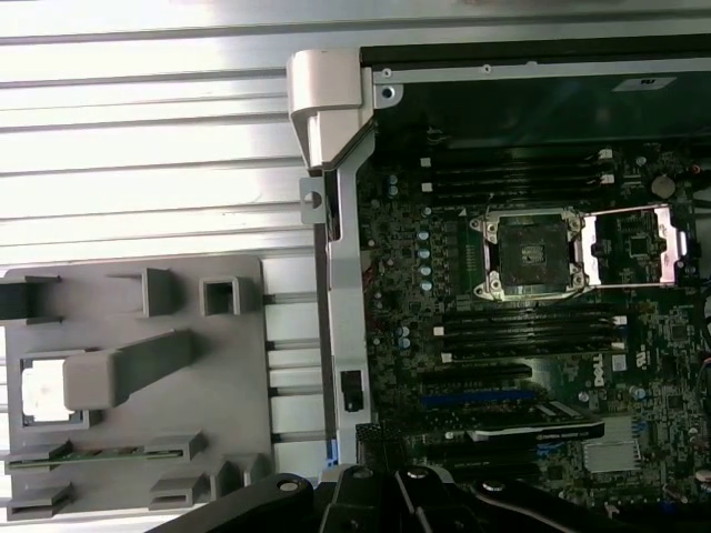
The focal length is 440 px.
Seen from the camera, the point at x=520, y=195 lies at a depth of 365 mm.
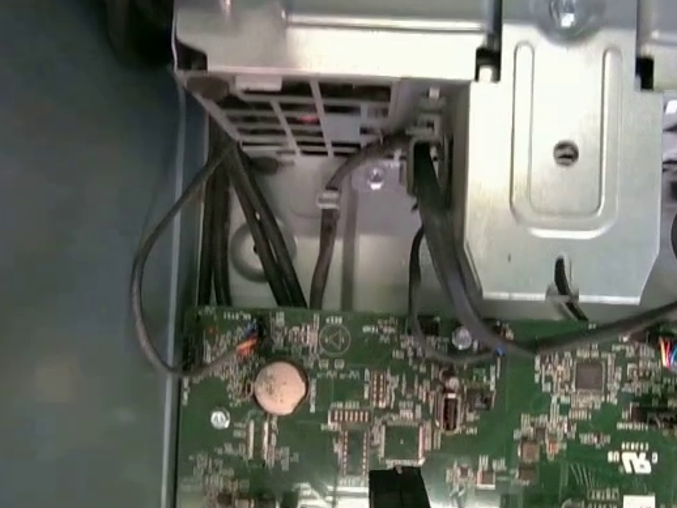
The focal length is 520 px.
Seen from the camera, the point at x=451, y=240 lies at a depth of 134 mm.
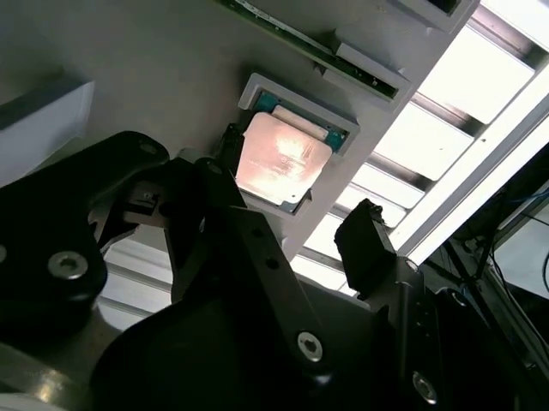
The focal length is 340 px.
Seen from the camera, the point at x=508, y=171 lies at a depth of 194 mm.
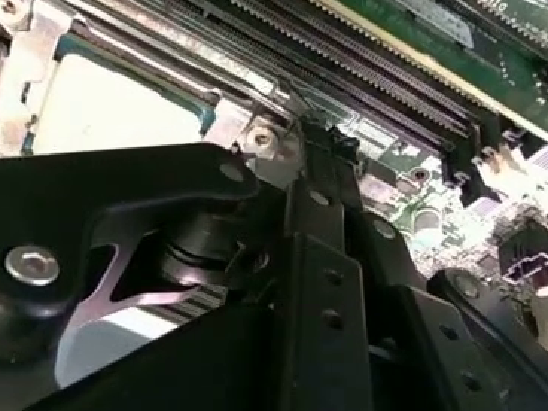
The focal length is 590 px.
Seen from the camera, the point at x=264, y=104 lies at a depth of 152 mm.
